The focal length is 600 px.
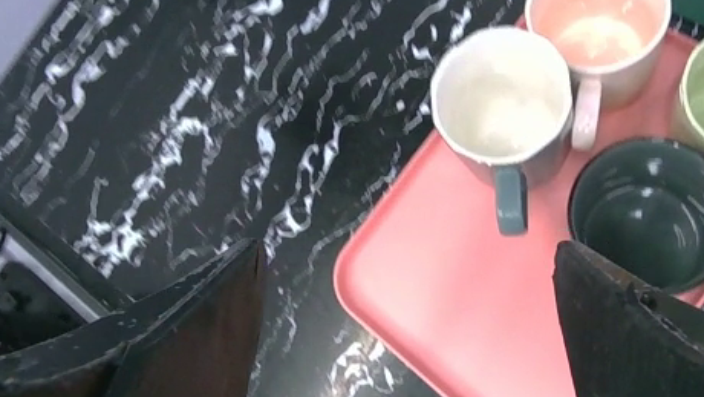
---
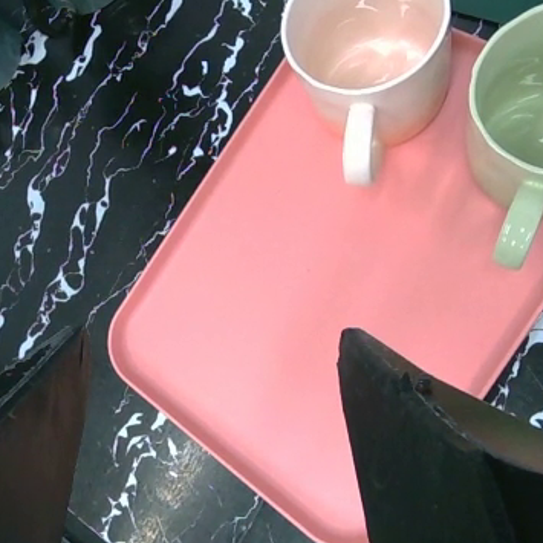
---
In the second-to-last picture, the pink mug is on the right.
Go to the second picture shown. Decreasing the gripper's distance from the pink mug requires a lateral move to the right.
